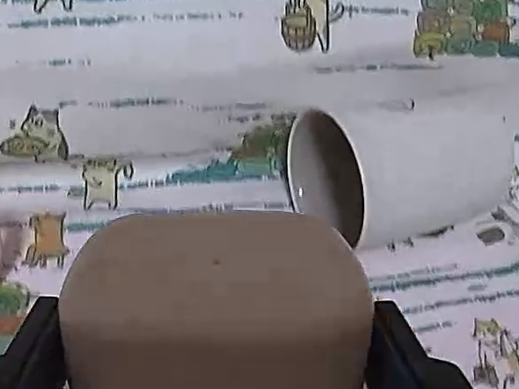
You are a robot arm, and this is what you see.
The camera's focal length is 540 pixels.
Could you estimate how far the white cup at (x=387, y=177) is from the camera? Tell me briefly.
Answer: 24.3 centimetres or so.
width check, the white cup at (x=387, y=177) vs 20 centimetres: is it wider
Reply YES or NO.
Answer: NO
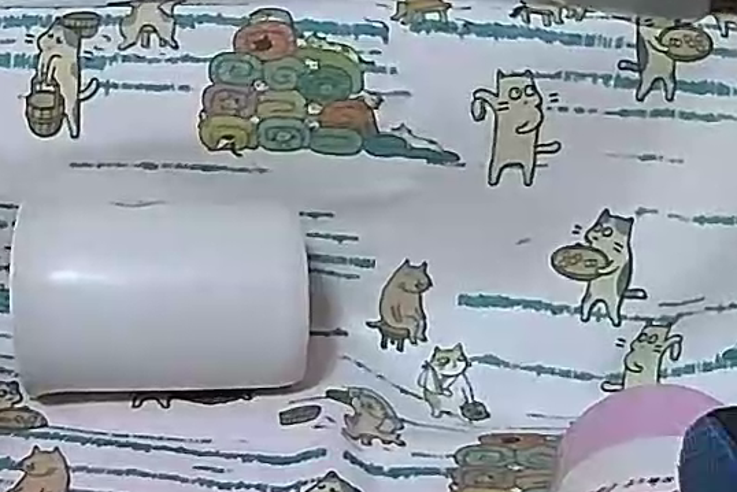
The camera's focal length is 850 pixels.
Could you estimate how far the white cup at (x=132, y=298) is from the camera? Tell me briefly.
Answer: 29.9 centimetres or so.
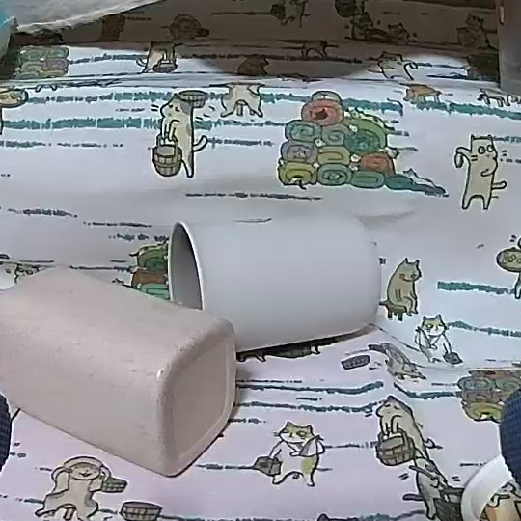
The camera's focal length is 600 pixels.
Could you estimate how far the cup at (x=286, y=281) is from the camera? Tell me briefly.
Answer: 32.0 centimetres or so.
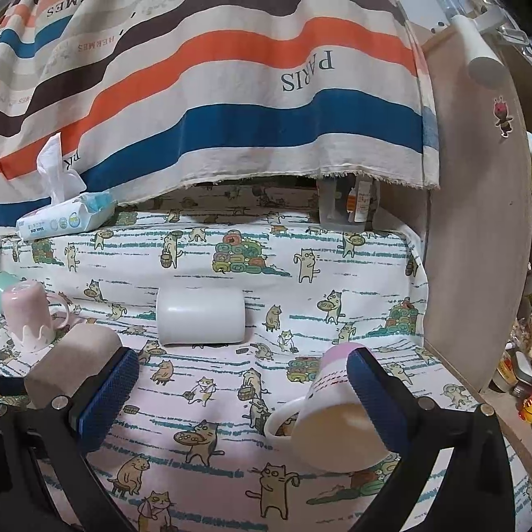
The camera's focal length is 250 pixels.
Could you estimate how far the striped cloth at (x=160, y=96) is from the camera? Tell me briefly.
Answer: 32.2 centimetres or so.
